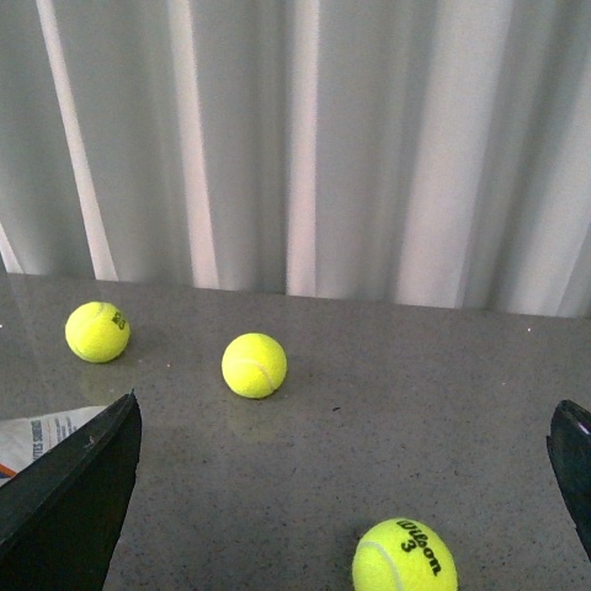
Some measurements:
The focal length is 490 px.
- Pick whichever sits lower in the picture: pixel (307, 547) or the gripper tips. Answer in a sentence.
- In the picture, pixel (307, 547) appears lower than the gripper tips.
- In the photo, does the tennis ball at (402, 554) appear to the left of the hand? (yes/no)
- no
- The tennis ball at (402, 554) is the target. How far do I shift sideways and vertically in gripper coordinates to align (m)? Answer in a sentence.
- The sideways and vertical offset from the gripper's axis to the tennis ball at (402, 554) is 0.057 meters to the right and 0.220 meters down.
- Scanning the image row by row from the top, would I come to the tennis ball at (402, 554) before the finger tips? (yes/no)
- No.
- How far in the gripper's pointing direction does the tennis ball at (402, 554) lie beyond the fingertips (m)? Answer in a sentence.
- The tennis ball at (402, 554) lies ahead of the gripper tips, along the gripper axis, by 0.109 meters.
